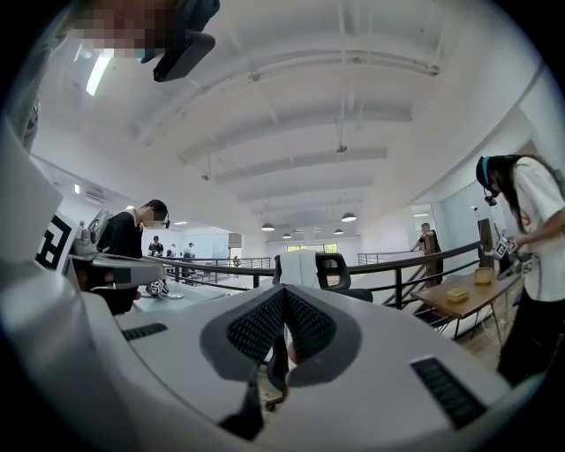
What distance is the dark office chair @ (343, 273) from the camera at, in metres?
Approx. 0.51 meters
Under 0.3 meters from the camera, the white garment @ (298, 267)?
No
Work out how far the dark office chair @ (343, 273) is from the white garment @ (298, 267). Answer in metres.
Approx. 0.22 meters
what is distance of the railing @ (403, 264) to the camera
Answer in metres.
Approx. 0.99 meters
